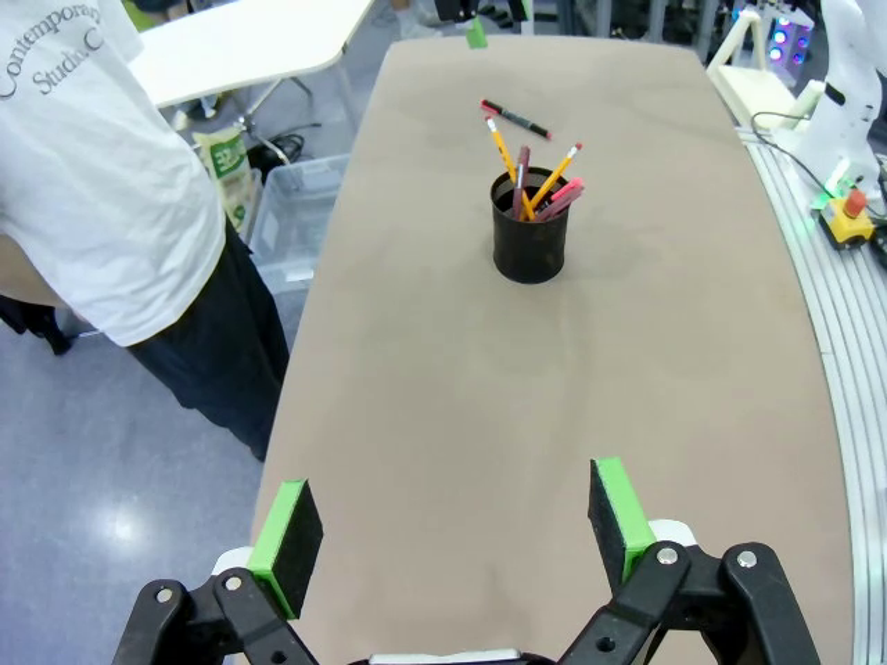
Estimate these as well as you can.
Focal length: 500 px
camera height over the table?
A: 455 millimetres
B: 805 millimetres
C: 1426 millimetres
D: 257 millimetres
A
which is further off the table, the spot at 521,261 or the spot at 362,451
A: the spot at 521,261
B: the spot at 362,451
A
